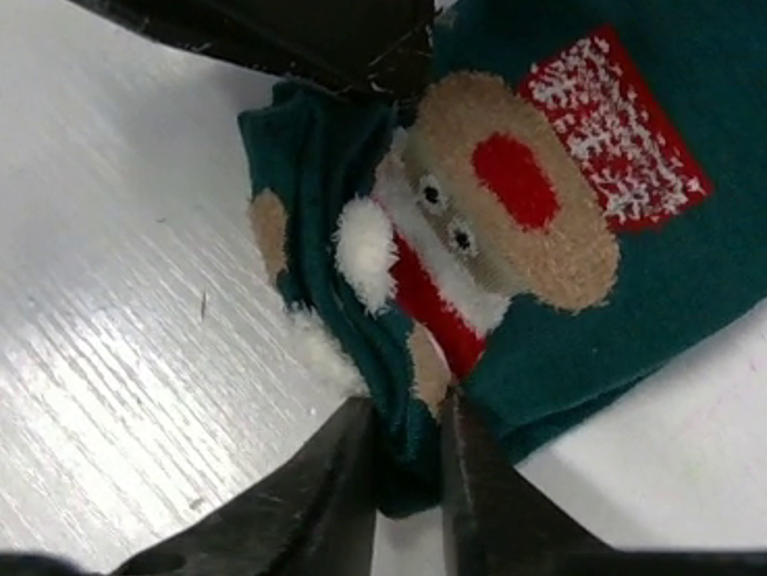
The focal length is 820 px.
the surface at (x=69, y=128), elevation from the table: 0.0 centimeters
